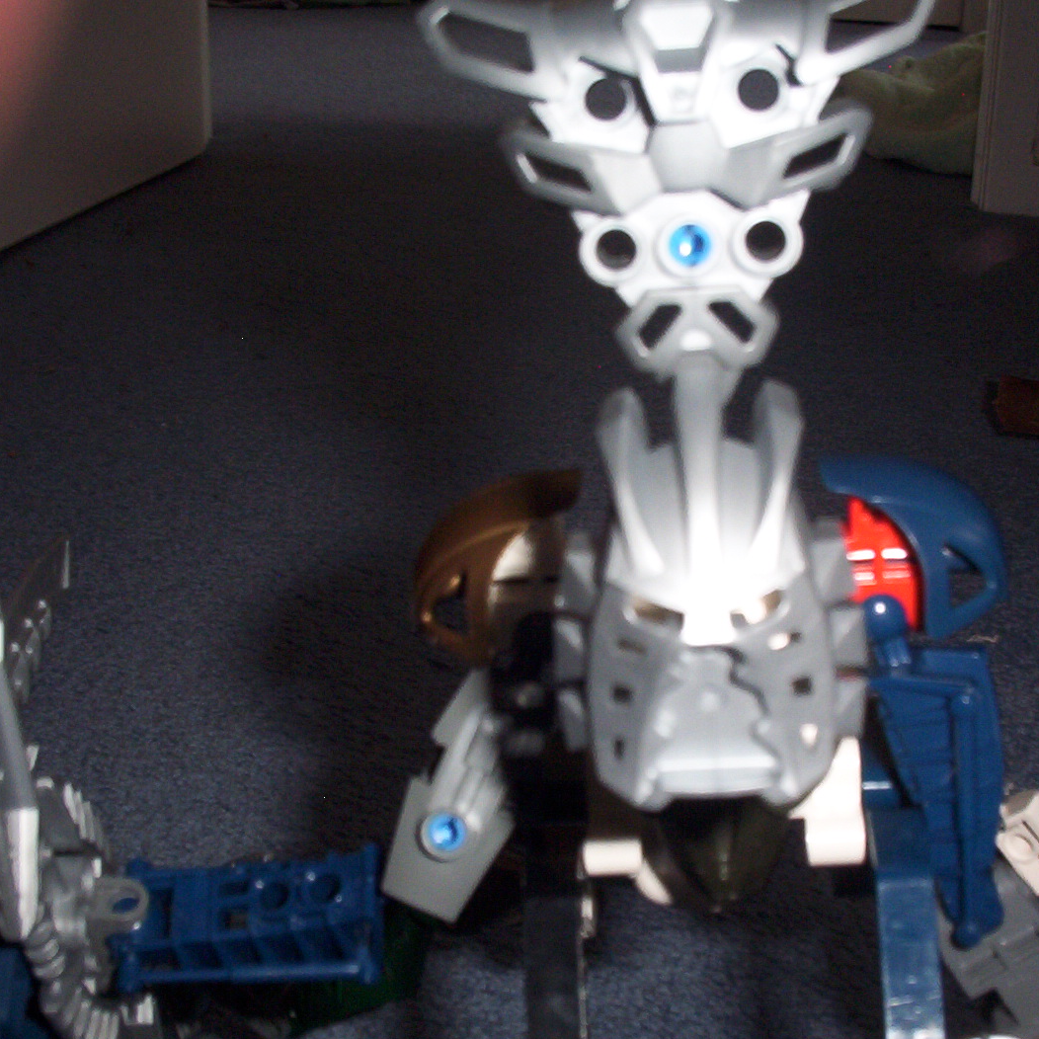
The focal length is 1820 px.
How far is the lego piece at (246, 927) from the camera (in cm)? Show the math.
Edge pixels: (109, 943), (382, 931)
Physical span: about 4.2 cm
Apparent span = sqrt((382 - 109)^2 + (943 - 931)^2) = 273 px
Depth = focal length * physical span / apparent span = 1820 * 4.2 / 273 = 28.0 cm
